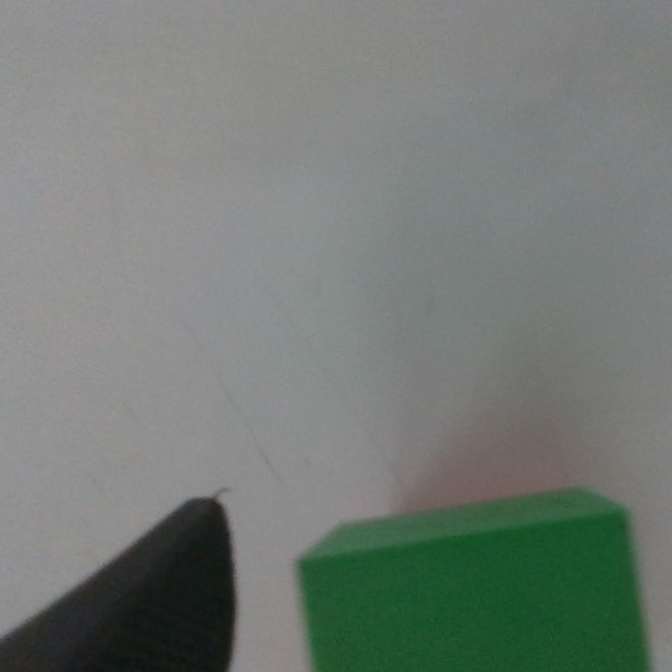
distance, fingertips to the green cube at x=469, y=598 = 0.8 centimeters
